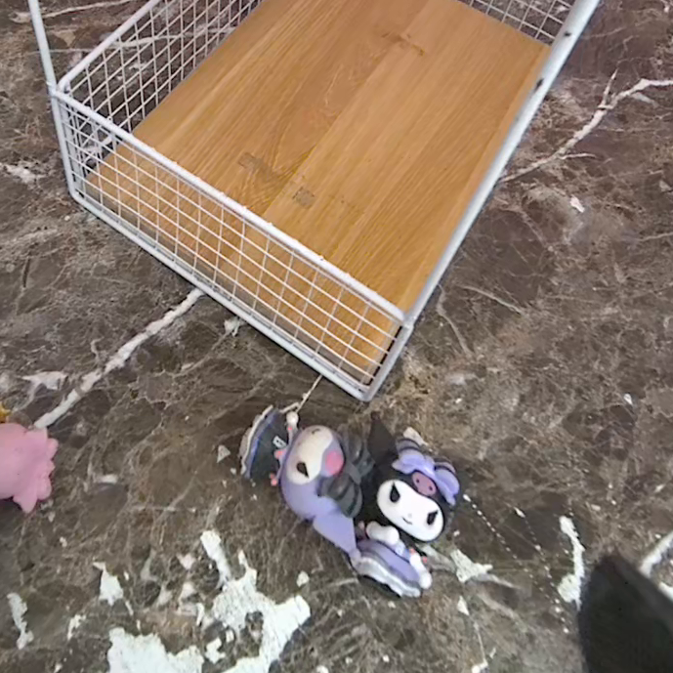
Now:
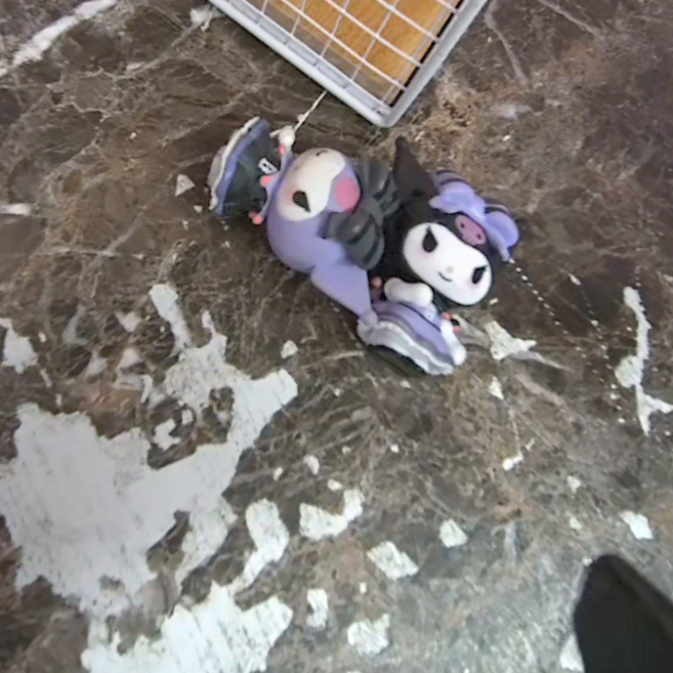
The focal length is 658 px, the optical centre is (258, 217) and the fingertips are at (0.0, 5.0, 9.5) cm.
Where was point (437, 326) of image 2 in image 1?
[406, 558]
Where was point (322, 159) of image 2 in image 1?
[316, 437]
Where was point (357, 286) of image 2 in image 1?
[345, 530]
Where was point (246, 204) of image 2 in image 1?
[266, 469]
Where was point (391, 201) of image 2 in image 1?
[366, 464]
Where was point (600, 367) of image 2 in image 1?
[545, 585]
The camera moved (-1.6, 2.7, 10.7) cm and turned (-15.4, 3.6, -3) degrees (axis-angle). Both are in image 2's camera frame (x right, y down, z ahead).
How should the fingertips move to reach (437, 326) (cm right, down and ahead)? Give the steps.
Match in image 1: (406, 558)
Lens distortion: small
Corrected for the turn = (406, 558) rotated by (15.4, -3.6, 3) degrees = (340, 360)
Shift in x = 340 - 437 = -97 px
Pixels from centre = 340 - 258 = 82 px
Depth = (focal length · move right - pixels from centre · move ahead) / shift = (658 · (-1.6) - 82 · 10.7) / (-97) = (-1052.8 - 877.4) / (-97) = -1930.2 / (-97) = 19.9 cm
Right of the camera ≈ 5.4 cm
Down from the camera ≈ 3.1 cm
From the fingertips = (right, down, depth) - fingertips = (5.4, 3.1, 19.9) - (0.0, 5.0, 9.5) = (5.4, -1.9, 10.4) cm
Between the fingers? no
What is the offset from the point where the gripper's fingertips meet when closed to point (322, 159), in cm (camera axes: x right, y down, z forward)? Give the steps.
Match in image 1: (316, 437)
Lens distortion: small, but non-square pixels can throw off triangulation
Depth by eye ≈ 20.0 cm
Right of the camera ≈ 2.0 cm
Down from the camera ≈ -1.6 cm
From the fingertips = (right, down, depth) - fingertips = (2.0, -1.6, 20.0) - (0.0, 5.0, 9.5) = (2.0, -6.6, 10.5) cm
Between the fingers? no
